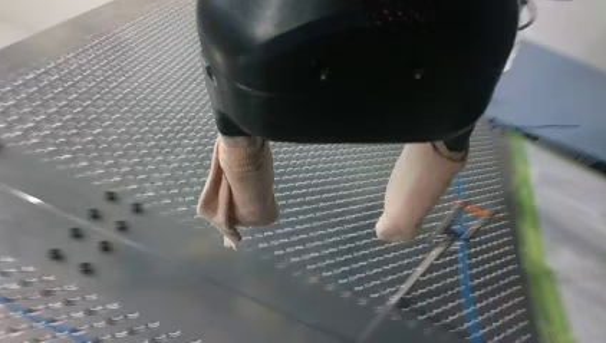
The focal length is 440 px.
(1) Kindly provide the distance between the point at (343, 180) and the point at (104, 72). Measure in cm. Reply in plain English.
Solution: The distance from the point at (343, 180) to the point at (104, 72) is 37.9cm.
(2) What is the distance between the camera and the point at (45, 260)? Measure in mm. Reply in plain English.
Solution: The range from the camera to the point at (45, 260) is 399mm.
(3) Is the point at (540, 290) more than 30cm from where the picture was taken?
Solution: yes
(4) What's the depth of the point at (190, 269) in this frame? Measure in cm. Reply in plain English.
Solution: From the viewpoint of this photo, the point at (190, 269) is 44.3cm away.
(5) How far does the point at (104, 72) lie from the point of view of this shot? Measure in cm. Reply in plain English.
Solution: Measured from the camera, the point at (104, 72) is 63.7cm away.
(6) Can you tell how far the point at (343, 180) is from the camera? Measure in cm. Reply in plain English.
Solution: The distance from the camera to the point at (343, 180) is 64.3cm.
